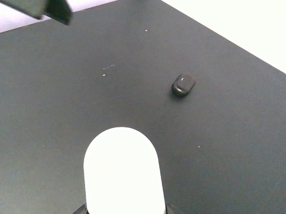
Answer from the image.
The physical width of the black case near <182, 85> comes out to 4 cm.
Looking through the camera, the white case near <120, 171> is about 10 cm away.
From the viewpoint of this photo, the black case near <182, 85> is 40 cm away.
